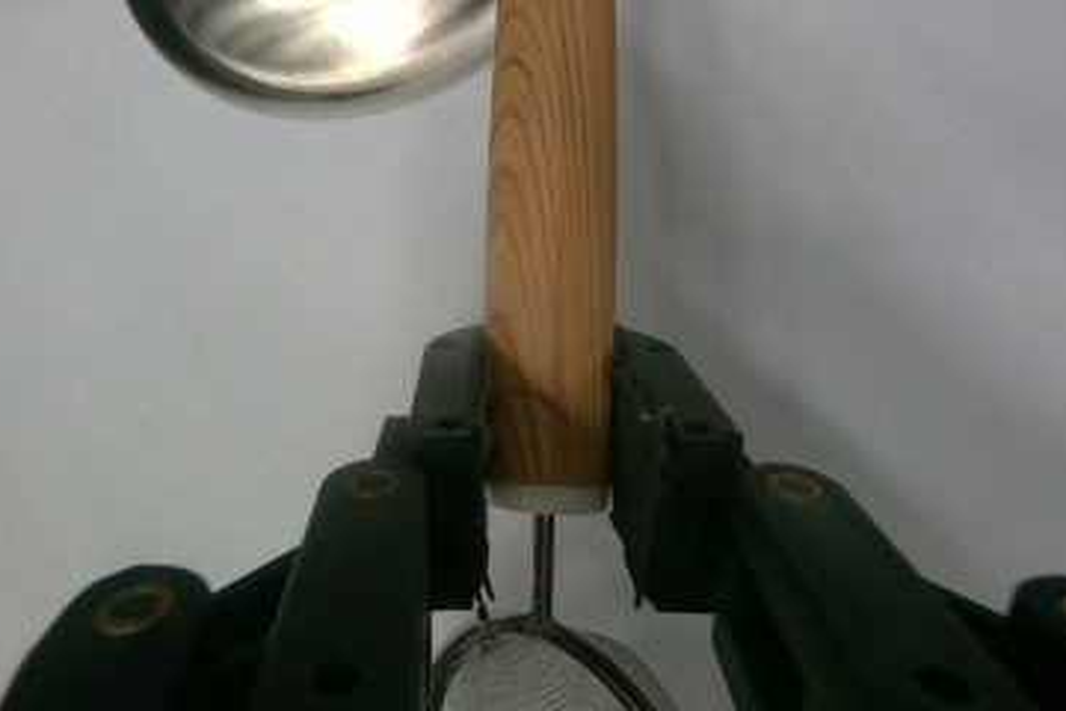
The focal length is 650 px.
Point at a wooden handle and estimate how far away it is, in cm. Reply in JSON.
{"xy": [555, 90], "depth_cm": 10.1}
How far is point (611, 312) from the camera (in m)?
0.10
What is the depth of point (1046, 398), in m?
0.13
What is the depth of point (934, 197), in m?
0.14
